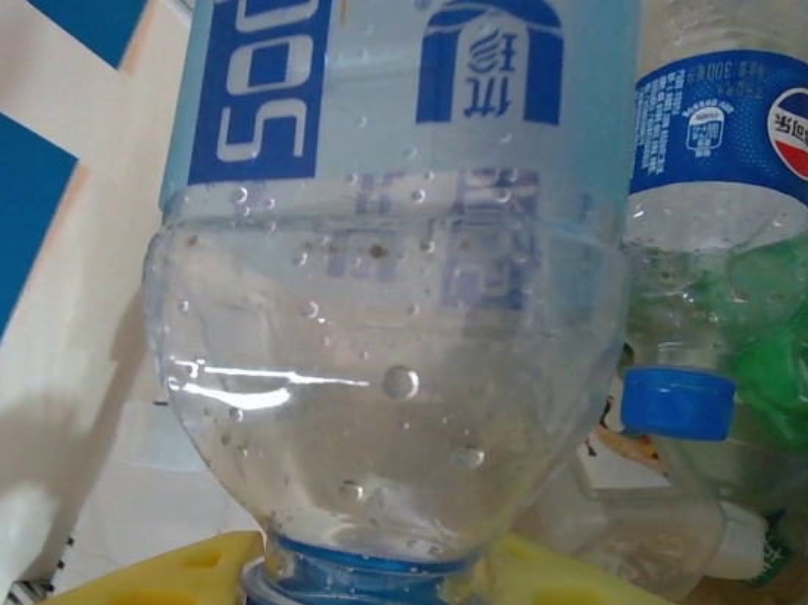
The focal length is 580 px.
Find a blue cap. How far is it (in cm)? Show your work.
Location: (673, 403)
Endpoints: (673, 436), (682, 369)
Span in pixels = sqrt((682 - 673)^2 + (436 - 369)^2) = 68 px
True span: about 2.0 cm
Distance from the camera = focal length * true span / span in pixels = 580 * 2.0 / 68 = 17.1 cm
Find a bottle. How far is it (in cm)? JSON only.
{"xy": [720, 228], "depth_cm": 16.3}
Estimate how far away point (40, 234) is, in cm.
61.6
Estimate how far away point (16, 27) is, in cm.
54.9
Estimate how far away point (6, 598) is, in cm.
69.5
